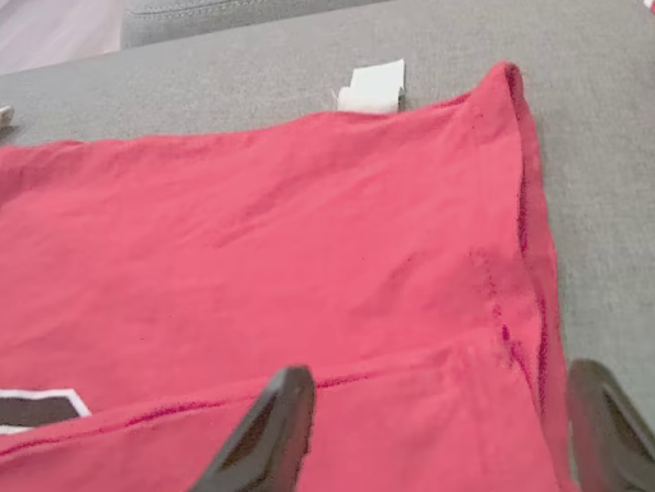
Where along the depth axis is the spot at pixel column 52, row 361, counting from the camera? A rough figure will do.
21 cm
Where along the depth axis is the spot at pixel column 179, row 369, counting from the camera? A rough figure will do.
20 cm
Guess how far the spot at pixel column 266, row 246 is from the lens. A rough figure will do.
23 cm
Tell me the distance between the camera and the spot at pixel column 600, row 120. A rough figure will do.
24 cm
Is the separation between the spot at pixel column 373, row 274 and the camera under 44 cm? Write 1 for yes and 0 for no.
1
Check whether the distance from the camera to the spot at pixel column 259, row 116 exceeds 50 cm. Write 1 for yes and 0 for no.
0
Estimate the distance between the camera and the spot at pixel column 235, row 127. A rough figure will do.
30 cm
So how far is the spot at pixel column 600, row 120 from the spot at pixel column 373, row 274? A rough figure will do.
11 cm
